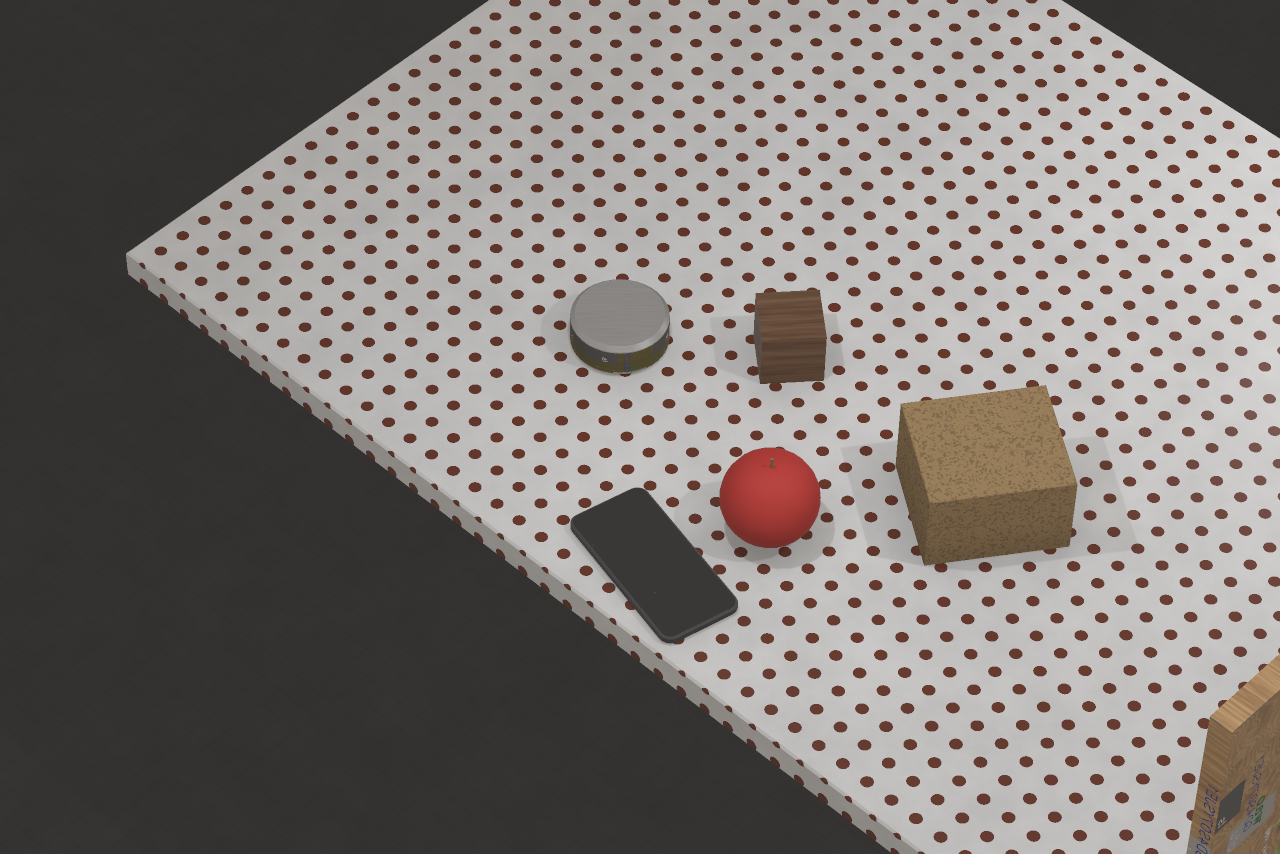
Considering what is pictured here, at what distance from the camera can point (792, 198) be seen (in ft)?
13.437

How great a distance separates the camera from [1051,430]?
381.4cm

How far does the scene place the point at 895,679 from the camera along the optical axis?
374.2 cm

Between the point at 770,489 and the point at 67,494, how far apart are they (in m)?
1.289

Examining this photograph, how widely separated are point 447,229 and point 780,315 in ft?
1.073

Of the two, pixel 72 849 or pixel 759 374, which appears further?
pixel 72 849

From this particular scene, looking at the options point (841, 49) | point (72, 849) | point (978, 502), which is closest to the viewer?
point (978, 502)

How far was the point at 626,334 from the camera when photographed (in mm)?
3939

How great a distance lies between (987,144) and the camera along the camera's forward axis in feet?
13.593

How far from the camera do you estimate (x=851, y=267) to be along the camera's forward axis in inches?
159.12

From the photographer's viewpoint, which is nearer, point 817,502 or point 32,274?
point 817,502

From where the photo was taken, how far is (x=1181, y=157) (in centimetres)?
413.6

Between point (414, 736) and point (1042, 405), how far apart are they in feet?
3.431

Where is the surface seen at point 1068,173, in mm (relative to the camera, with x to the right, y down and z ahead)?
(380, -225, 4121)

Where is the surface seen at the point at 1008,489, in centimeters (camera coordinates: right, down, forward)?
(29.9, 5.1, 377.1)

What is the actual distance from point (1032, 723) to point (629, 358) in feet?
1.607

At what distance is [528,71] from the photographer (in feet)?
13.767
